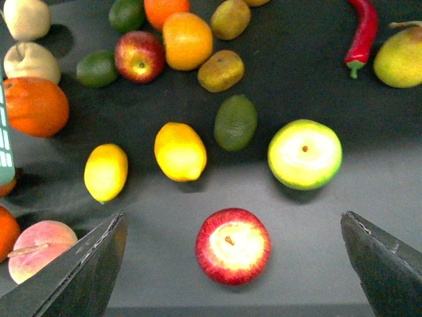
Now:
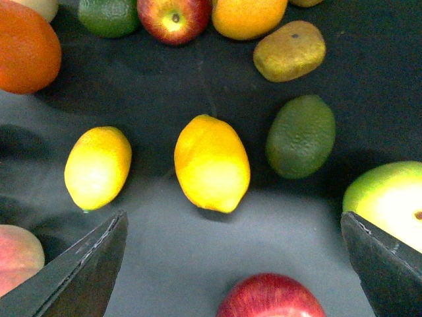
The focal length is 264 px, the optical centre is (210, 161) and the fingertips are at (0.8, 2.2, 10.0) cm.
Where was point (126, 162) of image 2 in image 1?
[124, 164]
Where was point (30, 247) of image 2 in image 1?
[68, 231]
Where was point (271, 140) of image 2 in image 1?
[215, 128]
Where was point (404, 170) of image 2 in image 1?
[291, 125]
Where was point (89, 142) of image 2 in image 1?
[96, 155]
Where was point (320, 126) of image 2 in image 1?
[242, 112]
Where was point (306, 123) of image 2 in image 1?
[232, 112]
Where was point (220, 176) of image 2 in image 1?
[183, 155]
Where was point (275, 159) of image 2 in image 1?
[219, 140]
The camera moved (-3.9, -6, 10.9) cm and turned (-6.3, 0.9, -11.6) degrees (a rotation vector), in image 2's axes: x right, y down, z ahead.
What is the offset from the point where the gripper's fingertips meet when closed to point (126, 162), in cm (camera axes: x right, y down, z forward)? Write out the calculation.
Same point in image 1: (124, 164)
Lens distortion: small
Without the rotation = (124, 164) rotated by (6.3, -0.9, 11.6) degrees = (123, 117)
Shift in y = 117 - 162 = -45 px
Pixels from centre = 117 - 161 = -44 px
Depth = (focal length * move down - pixels from centre * move ahead) / shift = (264 * (-6) - (-44) * 10.9) / (-45) = (-1584 - (-479.6)) / (-45) = -1104.4 / (-45) = 24.5 cm
Right of the camera = (x - centre x) * depth / focal length = (126 - 210) * 24.5 / 264 = -7.8 cm
Down from the camera = (y - centre y) * depth / focal length = (162 - 161) * 24.5 / 264 = 0.1 cm
From the fingertips = (right, down, depth) - fingertips = (-7.8, 0.1, 24.5) - (0.8, 2.2, 10.0) = (-8.6, -2.1, 14.5) cm
Between the fingers? no
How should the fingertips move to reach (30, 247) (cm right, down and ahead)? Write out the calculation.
Same point in image 1: (68, 231)
Lens distortion: small
Without the rotation = (68, 231) rotated by (6.3, -0.9, 11.6) degrees = (57, 172)
Shift in y = 172 - 247 = -75 px
Pixels from centre = 172 - 161 = 11 px
Depth = (focal length * move down - pixels from centre * move ahead) / shift = (264 * (-6) - 11 * 10.9) / (-75) = (-1584 - 119.9) / (-75) = -1703.9 / (-75) = 22.7 cm
Right of the camera ≈ -15.8 cm
Down from the camera ≈ 7.5 cm
From the fingertips = (right, down, depth) - fingertips = (-15.8, 7.5, 22.7) - (0.8, 2.2, 10.0) = (-16.6, 5.3, 12.7) cm
Between the fingers? no
